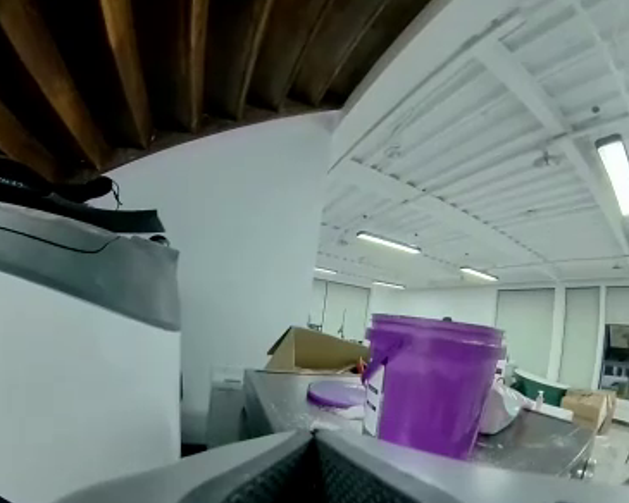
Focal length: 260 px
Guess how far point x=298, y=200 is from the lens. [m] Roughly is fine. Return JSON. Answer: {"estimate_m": 1.7}
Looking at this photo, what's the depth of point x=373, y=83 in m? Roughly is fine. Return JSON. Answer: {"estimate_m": 1.5}
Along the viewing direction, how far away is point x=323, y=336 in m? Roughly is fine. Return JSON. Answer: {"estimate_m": 1.1}
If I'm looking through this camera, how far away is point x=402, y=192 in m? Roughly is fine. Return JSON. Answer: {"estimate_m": 2.9}
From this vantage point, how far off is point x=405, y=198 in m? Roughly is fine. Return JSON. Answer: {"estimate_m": 3.0}
